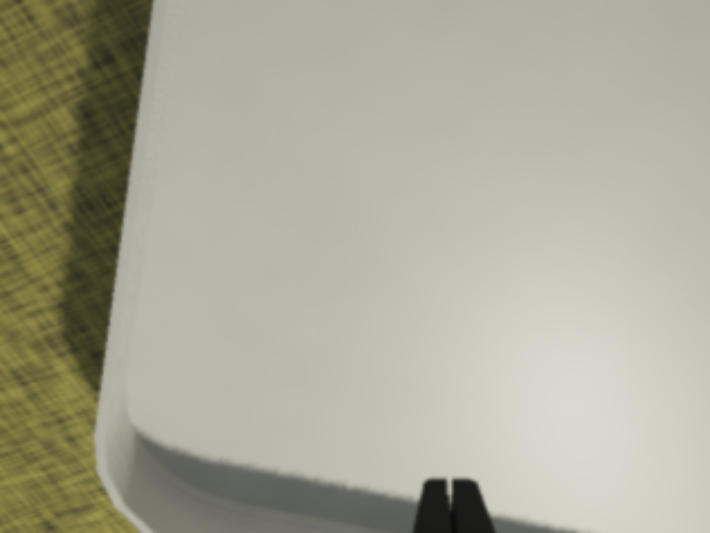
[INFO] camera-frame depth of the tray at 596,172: 26.0 cm
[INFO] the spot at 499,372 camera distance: 30.1 cm
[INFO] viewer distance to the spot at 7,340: 30.6 cm
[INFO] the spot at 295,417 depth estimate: 31.6 cm
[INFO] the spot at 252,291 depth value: 28.8 cm
